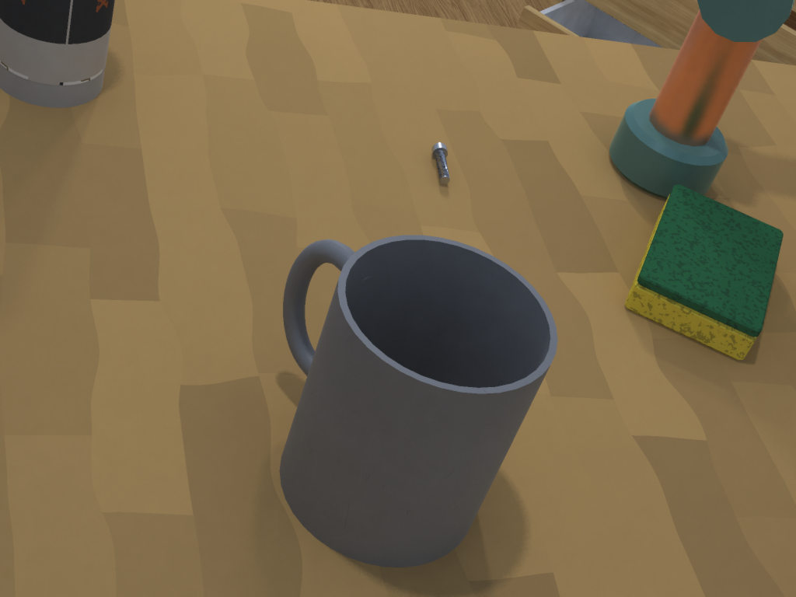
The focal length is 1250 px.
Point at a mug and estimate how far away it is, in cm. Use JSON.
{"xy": [393, 426], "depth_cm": 46.9}
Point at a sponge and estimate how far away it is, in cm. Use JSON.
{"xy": [707, 272], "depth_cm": 70.3}
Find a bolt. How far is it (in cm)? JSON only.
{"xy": [441, 162], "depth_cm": 74.5}
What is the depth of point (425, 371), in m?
0.563
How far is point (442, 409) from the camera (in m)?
0.459
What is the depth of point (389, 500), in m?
0.493
